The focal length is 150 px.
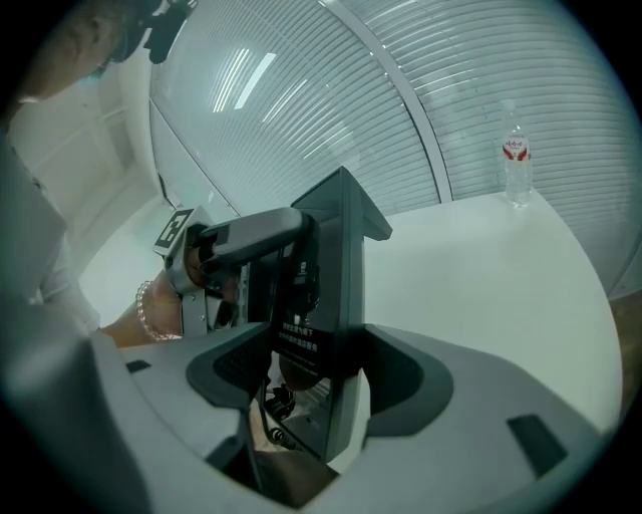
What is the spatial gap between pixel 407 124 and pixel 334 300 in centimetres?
48.3

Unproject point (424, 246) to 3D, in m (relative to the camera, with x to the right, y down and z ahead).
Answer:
(0.245, -0.018, 0.319)

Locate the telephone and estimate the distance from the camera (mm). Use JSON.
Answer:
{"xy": [327, 262], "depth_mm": 107}

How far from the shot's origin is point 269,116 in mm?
425

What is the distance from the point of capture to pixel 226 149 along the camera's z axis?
0.605m

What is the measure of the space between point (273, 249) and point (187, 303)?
0.349 ft

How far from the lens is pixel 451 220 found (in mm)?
311

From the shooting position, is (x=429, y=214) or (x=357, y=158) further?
(x=357, y=158)

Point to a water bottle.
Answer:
(516, 166)

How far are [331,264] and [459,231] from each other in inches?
14.31

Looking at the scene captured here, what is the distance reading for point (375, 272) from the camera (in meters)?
0.360

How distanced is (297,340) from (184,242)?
13.9cm

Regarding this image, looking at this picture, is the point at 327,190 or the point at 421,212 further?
the point at 421,212

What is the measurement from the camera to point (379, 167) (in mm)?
422

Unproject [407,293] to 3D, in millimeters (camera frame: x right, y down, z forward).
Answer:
(173, 79, 275)

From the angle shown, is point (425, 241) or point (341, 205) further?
point (425, 241)

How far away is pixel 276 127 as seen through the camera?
17.76 inches

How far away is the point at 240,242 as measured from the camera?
108 millimetres

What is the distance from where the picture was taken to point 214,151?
643 mm
